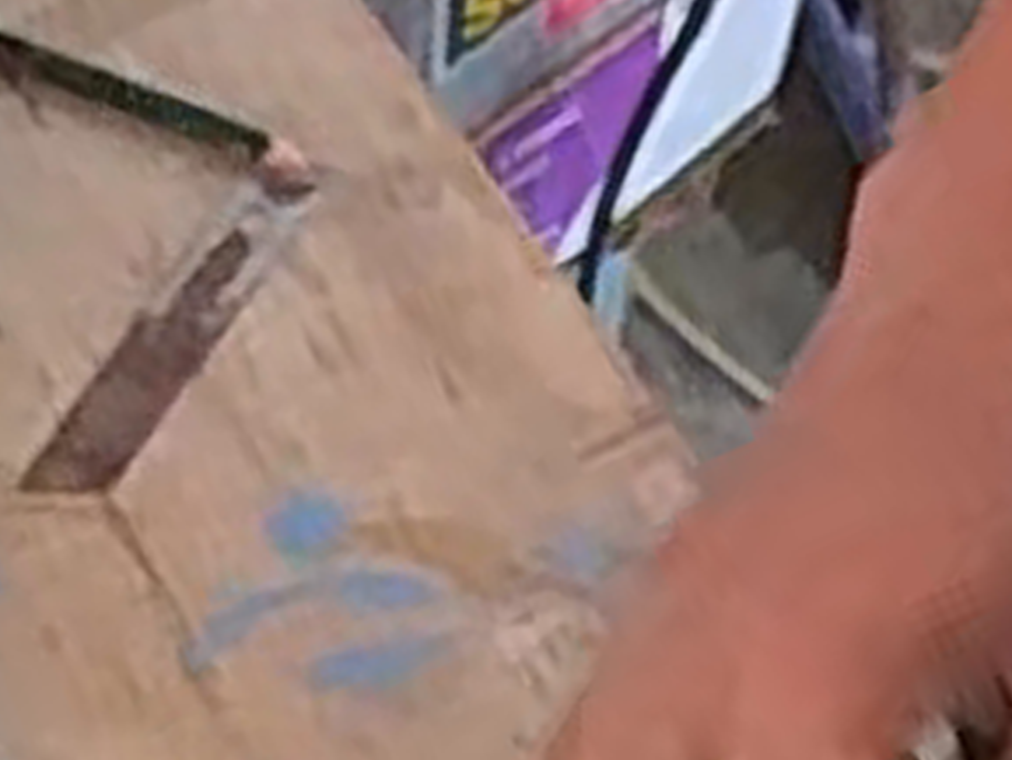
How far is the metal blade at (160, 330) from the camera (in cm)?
55.2
